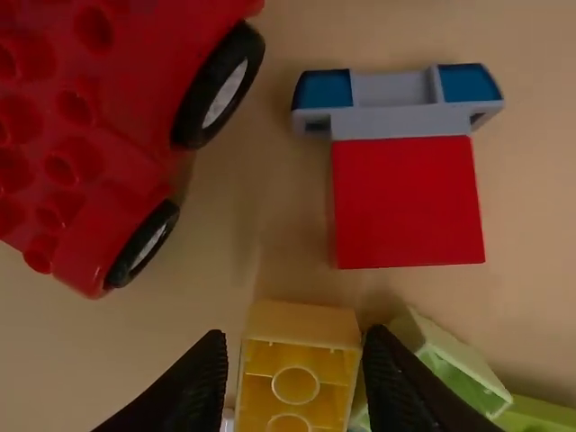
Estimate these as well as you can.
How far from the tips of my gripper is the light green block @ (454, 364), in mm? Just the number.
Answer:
41
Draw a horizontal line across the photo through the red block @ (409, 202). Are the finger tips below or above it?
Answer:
below
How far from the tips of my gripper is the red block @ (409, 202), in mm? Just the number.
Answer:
48
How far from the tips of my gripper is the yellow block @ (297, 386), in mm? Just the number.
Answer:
13
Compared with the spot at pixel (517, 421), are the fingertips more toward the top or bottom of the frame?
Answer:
top
